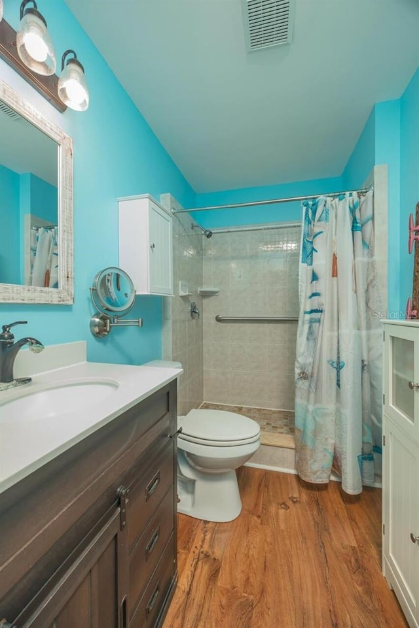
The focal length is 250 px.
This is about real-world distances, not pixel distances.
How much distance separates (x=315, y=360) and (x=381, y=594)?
3.40 feet

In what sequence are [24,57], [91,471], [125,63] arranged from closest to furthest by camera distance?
[91,471] < [24,57] < [125,63]

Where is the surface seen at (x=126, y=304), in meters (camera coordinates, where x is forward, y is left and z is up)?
(1.25, 0.41, 0.05)

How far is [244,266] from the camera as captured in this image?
8.43 ft

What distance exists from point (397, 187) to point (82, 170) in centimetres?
171

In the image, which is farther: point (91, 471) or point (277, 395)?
point (277, 395)

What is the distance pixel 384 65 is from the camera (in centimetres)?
129

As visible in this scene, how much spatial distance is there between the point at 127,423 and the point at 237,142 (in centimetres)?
203

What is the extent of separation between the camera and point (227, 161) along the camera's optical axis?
2102mm

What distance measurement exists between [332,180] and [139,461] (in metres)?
2.72

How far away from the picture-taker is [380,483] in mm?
1559

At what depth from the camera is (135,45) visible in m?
1.19

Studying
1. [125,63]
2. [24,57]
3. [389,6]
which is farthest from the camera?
[125,63]

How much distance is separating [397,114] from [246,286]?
5.23ft

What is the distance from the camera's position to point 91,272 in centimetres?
115

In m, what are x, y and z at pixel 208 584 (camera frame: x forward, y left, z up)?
(1.05, 0.00, -1.14)

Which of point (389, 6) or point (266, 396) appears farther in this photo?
point (266, 396)

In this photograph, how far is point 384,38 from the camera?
1169 millimetres

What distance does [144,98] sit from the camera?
4.86 ft

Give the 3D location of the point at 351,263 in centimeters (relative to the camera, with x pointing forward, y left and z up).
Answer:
(156, -89, 31)

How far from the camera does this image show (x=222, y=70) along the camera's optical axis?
1.31 metres

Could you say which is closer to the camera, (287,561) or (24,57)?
(24,57)

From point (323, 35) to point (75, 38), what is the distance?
1108 mm
